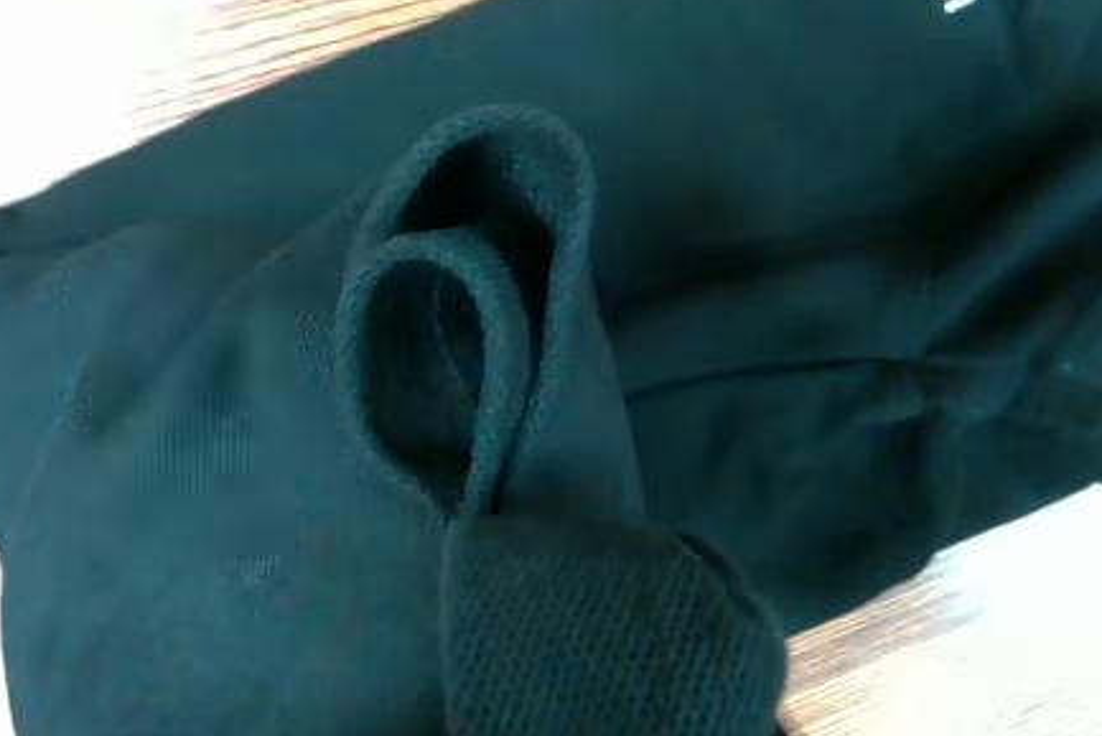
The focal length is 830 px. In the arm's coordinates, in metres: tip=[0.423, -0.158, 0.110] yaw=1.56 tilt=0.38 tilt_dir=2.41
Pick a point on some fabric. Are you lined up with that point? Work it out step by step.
Fabric: pixel (449, 401)
Going straight down, the gripper lands at: (613, 657)
Error right in the picture ≈ -0.015 m
Error up in the picture ≈ 0.024 m
Picture right, in the arm's axes = (cos(yaw), sin(yaw)) = (cos(1.56), sin(1.56)) = (0.011, 1.000)
Picture up, in the arm's axes = (-sin(yaw), cos(yaw)) = (-1.000, 0.011)
Move = error right × picture right + error up × picture up = -0.015 × (0.011, 1.000) + 0.024 × (-1.000, 0.011) = (-0.024, -0.015) m
Target = tip + move = (0.423, -0.158) + (-0.024, -0.015) = (0.399, -0.173) m
Distance to move = √((-0.024)² + (-0.015)²) = 0.028 m
Lined up (within 0.02 m)? 0.028 ≥ 0.02, so no
